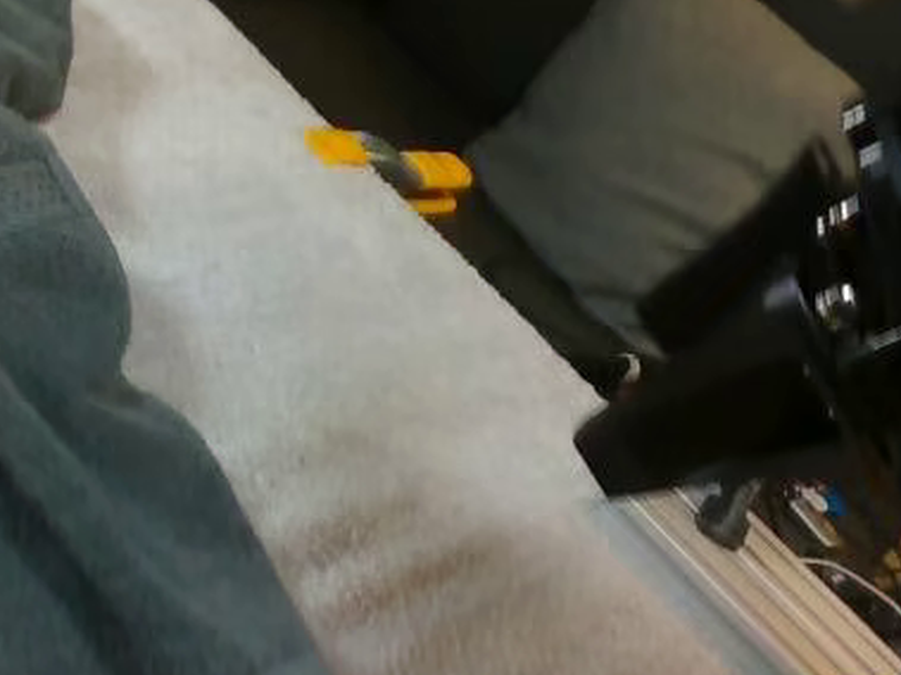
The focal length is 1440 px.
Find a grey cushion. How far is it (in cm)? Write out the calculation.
Location: (662, 86)
Edge pixels: (555, 265), (767, 12)
Apparent size = sqrt((767 - 555)^2 + (265 - 12)^2) = 330 px
Physical size ≈ 27.5 cm
Distance = focal length * physical size / apparent size = 1440 * 27.5 / 330 = 120.0 cm
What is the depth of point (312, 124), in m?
0.77
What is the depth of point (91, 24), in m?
0.73
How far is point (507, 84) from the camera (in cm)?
144.1
